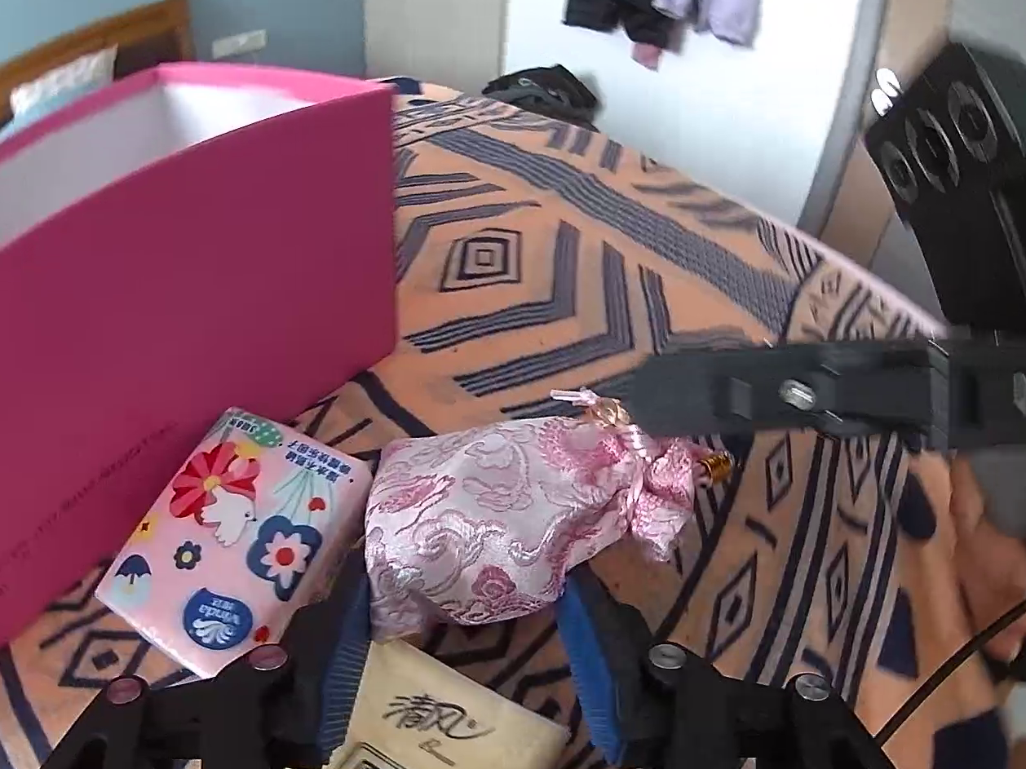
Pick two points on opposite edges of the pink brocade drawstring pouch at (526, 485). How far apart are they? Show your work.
Real size ≈ 4.3 cm
Opposite edges: (508, 421), (558, 596)
Apparent size = √((558 - 508)² + (596 - 421)²) = 182 px
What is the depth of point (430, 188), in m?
0.307
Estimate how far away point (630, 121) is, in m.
1.300
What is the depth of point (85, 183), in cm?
22.3
